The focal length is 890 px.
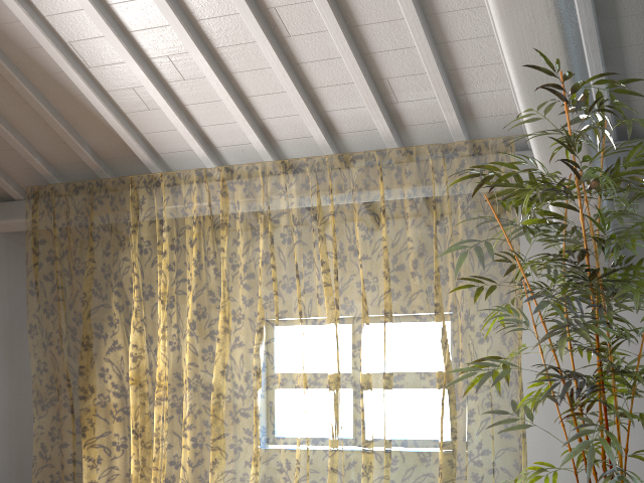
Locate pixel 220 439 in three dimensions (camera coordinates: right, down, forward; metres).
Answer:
(-2.48, 4.86, 21.96)

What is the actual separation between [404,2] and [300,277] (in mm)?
9998

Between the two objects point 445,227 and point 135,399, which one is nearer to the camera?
point 445,227

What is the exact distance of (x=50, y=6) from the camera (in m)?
5.12

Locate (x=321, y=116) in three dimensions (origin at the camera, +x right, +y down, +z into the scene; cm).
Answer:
(0, -76, 548)

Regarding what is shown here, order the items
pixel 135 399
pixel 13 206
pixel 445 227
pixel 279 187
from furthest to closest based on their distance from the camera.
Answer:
pixel 135 399 > pixel 279 187 > pixel 445 227 > pixel 13 206

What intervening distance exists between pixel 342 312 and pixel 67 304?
224 inches

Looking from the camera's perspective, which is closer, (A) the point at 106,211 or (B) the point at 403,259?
(B) the point at 403,259

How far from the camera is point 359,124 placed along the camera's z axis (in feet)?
18.0

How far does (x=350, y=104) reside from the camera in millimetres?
5334

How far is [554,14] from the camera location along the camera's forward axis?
3737mm

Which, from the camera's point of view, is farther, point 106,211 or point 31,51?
point 106,211

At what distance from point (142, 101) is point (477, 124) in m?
2.07

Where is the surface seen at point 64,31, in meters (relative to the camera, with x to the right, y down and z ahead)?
(-1.46, -1.19, 5.28)

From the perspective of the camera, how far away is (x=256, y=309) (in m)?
14.8

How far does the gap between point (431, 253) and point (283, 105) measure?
26.3ft

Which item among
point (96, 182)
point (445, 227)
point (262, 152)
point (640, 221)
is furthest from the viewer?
point (96, 182)

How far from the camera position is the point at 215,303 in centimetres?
1525

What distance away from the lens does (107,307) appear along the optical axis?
16324 mm

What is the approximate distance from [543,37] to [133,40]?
246 centimetres

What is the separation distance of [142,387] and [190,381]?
9225 mm

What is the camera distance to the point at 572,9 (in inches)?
154

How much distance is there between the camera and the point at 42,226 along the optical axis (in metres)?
16.6
